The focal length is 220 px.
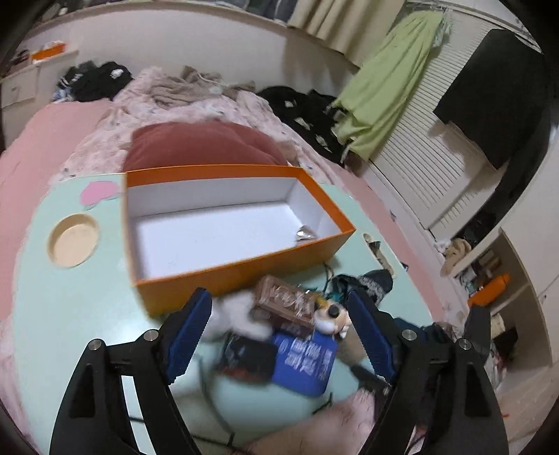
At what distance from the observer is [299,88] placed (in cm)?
116.2

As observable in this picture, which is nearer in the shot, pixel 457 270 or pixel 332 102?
pixel 457 270

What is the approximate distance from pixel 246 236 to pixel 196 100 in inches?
34.04

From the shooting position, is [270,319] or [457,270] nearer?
[270,319]

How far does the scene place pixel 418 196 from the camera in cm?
84.0

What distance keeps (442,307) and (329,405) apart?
816 millimetres

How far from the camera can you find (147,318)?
0.501 ft

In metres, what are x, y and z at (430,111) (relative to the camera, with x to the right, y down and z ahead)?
(0.741, -0.598, 0.716)

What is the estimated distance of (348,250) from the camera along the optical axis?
0.323 m

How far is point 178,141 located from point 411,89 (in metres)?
1.111

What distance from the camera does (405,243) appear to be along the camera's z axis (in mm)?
830

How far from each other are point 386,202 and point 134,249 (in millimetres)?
1090

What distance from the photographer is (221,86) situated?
919 mm

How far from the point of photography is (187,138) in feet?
1.026

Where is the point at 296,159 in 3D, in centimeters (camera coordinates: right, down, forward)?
(7.3, -28.6, 78.8)

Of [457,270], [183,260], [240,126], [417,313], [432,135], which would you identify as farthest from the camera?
[432,135]

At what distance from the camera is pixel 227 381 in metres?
0.145

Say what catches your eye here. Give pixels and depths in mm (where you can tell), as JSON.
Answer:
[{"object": "pale green lap table", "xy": [80, 308]}, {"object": "orange box", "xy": [244, 277], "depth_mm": 174}, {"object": "brown box", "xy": [283, 301], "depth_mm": 169}, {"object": "blue box", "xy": [304, 361], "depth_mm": 162}]
